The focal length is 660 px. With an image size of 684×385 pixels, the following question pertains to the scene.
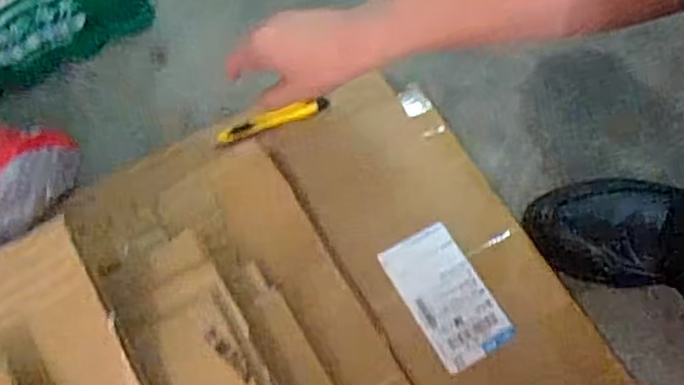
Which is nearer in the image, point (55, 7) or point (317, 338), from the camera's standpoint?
point (317, 338)

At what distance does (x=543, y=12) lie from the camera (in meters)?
0.493

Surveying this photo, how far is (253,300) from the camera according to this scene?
0.549 meters

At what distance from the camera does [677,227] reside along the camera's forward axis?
60.6 centimetres

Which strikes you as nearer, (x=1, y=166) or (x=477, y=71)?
(x=1, y=166)

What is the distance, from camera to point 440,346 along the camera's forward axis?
596 mm

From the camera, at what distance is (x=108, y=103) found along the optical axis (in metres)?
0.777

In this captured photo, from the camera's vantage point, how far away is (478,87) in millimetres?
747

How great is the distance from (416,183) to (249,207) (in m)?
0.196

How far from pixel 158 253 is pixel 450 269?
27.0 cm

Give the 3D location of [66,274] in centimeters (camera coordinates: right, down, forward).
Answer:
(-19.7, 5.9, 46.9)

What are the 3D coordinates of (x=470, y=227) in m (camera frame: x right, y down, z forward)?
(0.139, 0.039, 0.714)

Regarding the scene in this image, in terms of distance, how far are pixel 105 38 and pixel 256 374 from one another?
457 millimetres

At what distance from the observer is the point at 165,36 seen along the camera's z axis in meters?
0.773

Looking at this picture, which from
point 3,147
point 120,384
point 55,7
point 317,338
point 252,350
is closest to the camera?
point 120,384

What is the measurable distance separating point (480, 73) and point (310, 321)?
0.356m

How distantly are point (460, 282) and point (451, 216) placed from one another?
0.111 m

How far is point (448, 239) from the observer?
0.640 m

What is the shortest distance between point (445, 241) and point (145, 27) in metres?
0.425

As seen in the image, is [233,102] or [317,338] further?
[233,102]

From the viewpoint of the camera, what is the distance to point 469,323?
1.994 feet

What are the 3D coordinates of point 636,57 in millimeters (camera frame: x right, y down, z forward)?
(326, -150, 728)

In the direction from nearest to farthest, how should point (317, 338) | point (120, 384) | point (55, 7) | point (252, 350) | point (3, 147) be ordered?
point (120, 384) < point (252, 350) < point (317, 338) < point (3, 147) < point (55, 7)
